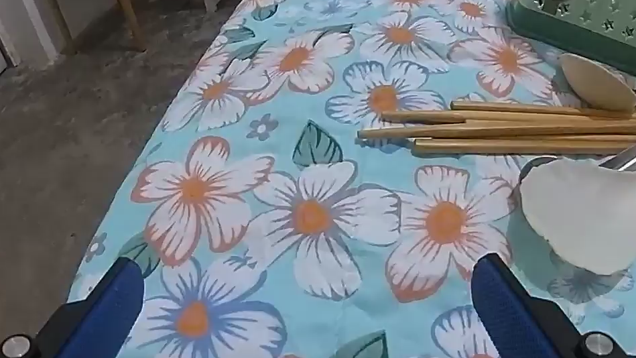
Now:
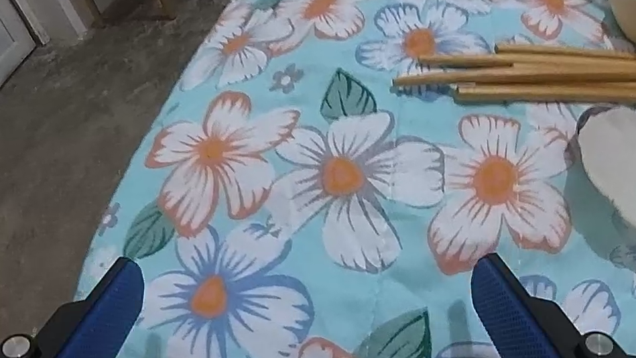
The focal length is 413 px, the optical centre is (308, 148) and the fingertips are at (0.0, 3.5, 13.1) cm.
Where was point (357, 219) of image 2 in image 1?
[324, 254]
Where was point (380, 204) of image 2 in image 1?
[344, 241]
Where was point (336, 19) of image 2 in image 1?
[309, 74]
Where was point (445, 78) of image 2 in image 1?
[404, 132]
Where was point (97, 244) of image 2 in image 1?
[85, 270]
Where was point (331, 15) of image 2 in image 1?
[304, 69]
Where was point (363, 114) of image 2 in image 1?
[330, 162]
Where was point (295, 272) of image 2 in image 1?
[269, 299]
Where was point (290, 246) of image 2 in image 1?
[265, 276]
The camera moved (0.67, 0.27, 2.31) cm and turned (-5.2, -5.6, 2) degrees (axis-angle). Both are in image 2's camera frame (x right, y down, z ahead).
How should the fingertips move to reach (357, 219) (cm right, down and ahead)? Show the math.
Same point in image 1: (324, 254)
Lens distortion: small
With the camera's turn undone = (324, 254) rotated by (5.2, 5.6, -2) degrees = (367, 214)
Shift in x = 367 - 357 = 10 px
Pixels from centre = 367 - 308 = 59 px
Depth = (focal length · move right - pixels from centre · move ahead) / shift = (413 · 0.67 - 59 · 2.31) / 10 = (276.71 - 136.29) / 10 = 140.42 / 10 = 14.0 cm
Right of the camera = (x - centre x) · depth / focal length = (357 - 308) · 14.0 / 413 = 1.7 cm
Down from the camera = (y - centre y) · depth / focal length = (219 - 148) · 14.0 / 413 = 2.4 cm
From the fingertips = (right, down, depth) - fingertips = (1.7, 2.4, 14.0) - (0.0, 3.5, 13.1) = (1.7, -1.1, 0.9) cm
Would the fingertips close on that exact spot? maybe
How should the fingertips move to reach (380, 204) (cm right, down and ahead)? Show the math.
Same point in image 1: (344, 241)
Lens distortion: small
With the camera's turn undone = (344, 241) rotated by (5.2, 5.6, -2) degrees = (387, 201)
Shift in x = 387 - 380 = 7 px, too small to triangulate
Estimated depth ≈ 15.1 cm
Right of the camera = (x - centre x) · depth / focal length = (380 - 308) · 15.1 / 413 = 2.6 cm
Down from the camera = (y - centre y) · depth / focal length = (204 - 148) · 15.1 / 413 = 2.0 cm
From the fingertips = (right, down, depth) - fingertips = (2.6, 2.0, 15.1) - (0.0, 3.5, 13.1) = (2.6, -1.5, 2.0) cm
Would the fingertips close on that exact spot? no
